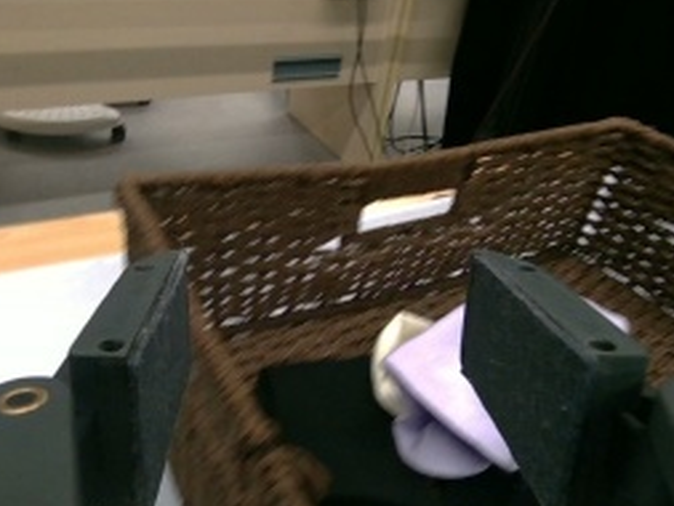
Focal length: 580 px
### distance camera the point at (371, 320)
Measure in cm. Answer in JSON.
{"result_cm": 40.2}

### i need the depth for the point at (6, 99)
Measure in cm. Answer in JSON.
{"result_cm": 130.6}

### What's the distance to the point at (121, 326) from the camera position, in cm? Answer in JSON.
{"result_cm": 7.5}

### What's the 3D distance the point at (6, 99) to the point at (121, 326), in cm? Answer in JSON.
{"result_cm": 149.8}

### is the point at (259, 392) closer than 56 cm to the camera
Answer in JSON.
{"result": true}

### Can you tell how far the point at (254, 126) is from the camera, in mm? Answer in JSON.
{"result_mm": 2183}

